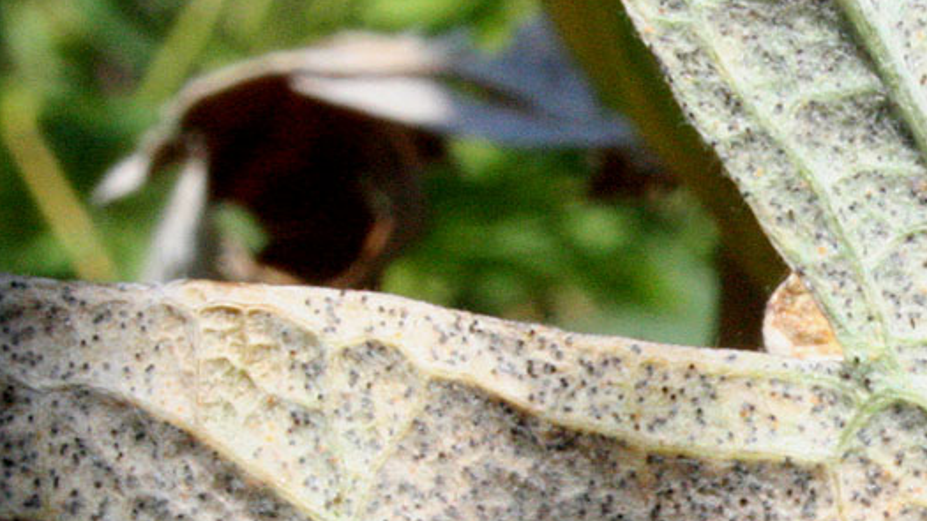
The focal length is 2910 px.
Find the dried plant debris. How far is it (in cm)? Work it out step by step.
Location: (350, 149)
Edge pixels: (101, 200), (590, 90)
Size in the image = √((590 − 101)² + (200 − 90)²) = 501 px
Actual size ≈ 3.8 cm
Distance from the camera = focal length × actual size ÷ size in the image = 2910 × 3.8 ÷ 501 = 22.1 cm
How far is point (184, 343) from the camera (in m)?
0.151
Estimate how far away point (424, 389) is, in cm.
15.2
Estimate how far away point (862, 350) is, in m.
0.156
